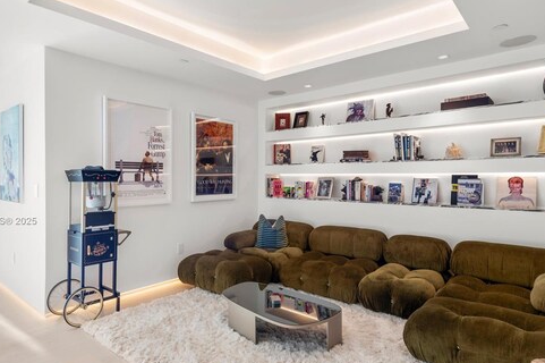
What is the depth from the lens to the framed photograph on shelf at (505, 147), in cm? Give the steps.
Opposite edges: (490, 147), (521, 145)
Actual span across the view: about 32.3 cm
Span in pixels = sqrt((521 - 490)^2 + (147 - 145)^2) = 31 px
Focal length: about 380 px
Depth = focal length * actual span / span in pixels = 380 * 32.3 / 31 = 395.9 cm
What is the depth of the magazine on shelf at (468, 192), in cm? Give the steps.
Opposite edges: (470, 178), (470, 206)
Actual span across the view: about 30.7 cm
Span in pixels = 206 - 178 = 28 px
Depth = focal length * actual span / span in pixels = 380 * 30.7 / 28 = 416.6 cm
